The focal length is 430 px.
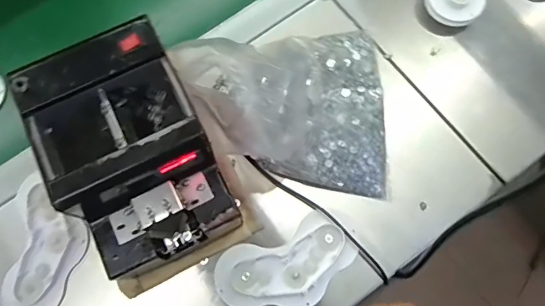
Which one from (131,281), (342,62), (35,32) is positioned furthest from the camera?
(35,32)

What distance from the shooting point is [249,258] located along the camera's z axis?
17.24 inches

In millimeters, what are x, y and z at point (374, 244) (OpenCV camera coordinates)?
(161, 146, 708)

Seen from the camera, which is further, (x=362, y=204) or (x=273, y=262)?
(x=362, y=204)

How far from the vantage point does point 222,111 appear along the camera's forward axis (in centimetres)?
47.8

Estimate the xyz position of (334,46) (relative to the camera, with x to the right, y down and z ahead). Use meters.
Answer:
(0.068, -0.120, 0.479)

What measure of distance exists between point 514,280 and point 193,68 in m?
1.07

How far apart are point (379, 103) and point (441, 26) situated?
14.2 cm

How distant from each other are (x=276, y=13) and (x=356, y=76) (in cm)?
13.7

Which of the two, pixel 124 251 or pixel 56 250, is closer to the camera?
pixel 124 251

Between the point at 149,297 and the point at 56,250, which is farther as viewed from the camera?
the point at 149,297

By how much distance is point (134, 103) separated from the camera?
416mm

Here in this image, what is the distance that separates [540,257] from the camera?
116.7 cm

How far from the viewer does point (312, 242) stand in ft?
1.47

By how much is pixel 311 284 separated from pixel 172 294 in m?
0.38

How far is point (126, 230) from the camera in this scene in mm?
365

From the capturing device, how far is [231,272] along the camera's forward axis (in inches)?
17.05

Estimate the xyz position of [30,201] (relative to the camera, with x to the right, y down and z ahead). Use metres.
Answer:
(-0.262, 0.052, 0.449)

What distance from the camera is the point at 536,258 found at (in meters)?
1.17

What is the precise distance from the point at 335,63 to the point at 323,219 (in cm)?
16.9

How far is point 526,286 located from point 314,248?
98.3 cm

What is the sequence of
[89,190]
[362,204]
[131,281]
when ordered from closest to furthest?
1. [89,190]
2. [131,281]
3. [362,204]

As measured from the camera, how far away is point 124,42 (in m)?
0.33
